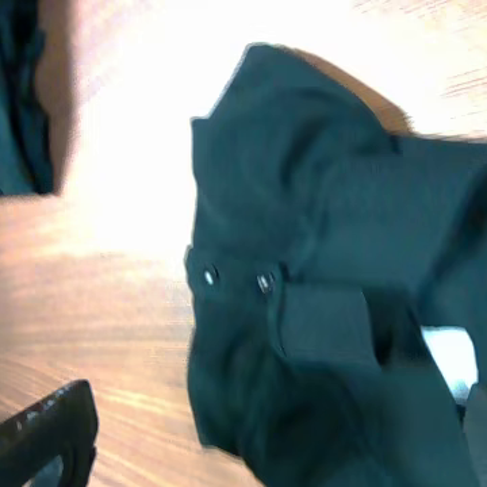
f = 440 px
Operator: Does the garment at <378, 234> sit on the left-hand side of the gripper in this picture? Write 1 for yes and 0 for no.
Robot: 0
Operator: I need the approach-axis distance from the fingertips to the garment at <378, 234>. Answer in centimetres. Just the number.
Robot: 11.3
